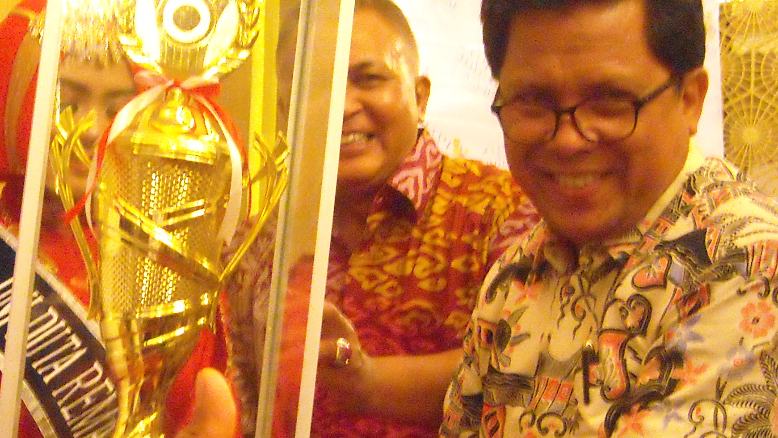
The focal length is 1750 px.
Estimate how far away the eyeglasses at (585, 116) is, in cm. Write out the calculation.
Endpoints: (491, 106), (675, 83)
Real size ~ 16.3 cm
Size in pixels = sqrt((675 - 491)**2 + (106 - 83)**2) = 185 px
Depth = focal length * real size / size in pixels = 1750 * 16.3 / 185 = 154.2 cm
